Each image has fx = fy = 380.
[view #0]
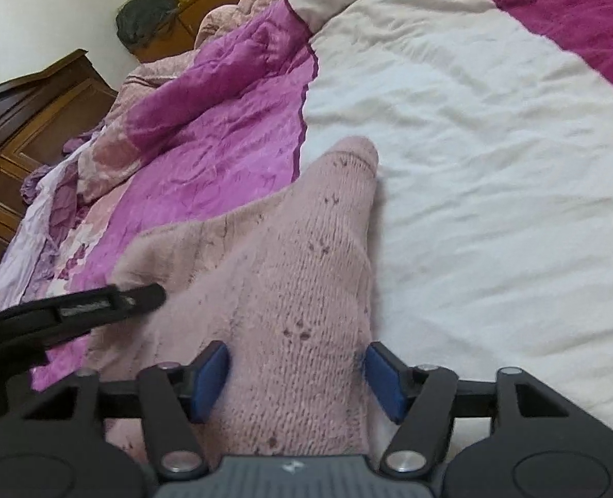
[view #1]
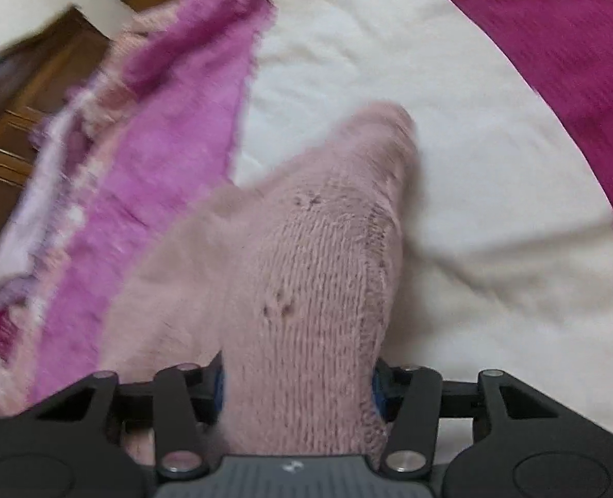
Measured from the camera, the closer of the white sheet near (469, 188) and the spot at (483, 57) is the white sheet near (469, 188).
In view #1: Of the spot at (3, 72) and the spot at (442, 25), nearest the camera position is the spot at (442, 25).
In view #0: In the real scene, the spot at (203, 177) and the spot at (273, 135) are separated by 4.1 in, point to point.
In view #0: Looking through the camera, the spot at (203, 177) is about 18.5 in away.
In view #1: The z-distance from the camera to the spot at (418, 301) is 7.7 in.
